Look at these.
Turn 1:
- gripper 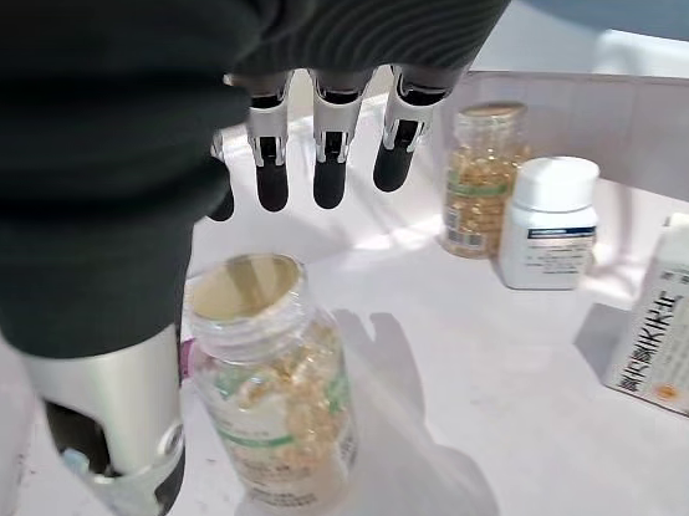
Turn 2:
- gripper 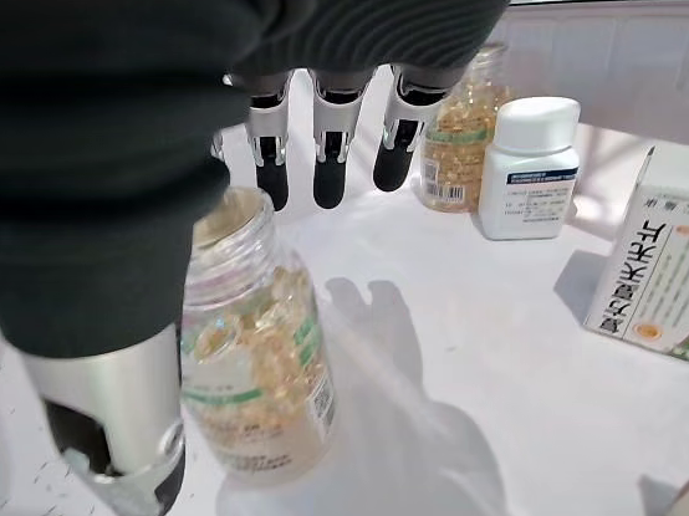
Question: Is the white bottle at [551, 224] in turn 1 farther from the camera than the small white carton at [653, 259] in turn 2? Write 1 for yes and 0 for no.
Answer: 1

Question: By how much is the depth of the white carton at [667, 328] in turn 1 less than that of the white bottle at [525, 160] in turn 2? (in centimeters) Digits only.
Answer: 6

